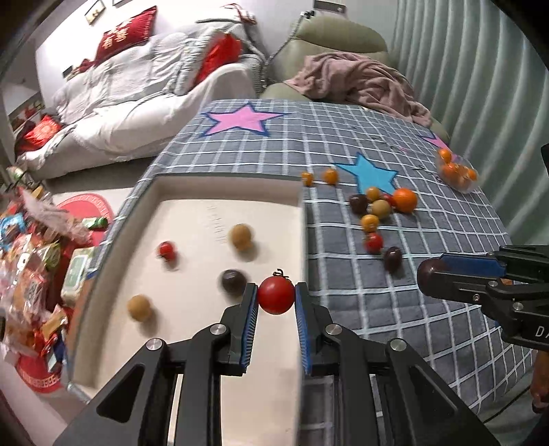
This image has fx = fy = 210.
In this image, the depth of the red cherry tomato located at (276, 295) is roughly 11.1 cm.
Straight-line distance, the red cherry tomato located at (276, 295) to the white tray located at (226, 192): 19.6 cm.
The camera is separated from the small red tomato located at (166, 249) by 20.0 cm.
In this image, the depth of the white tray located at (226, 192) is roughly 27.3 cm.
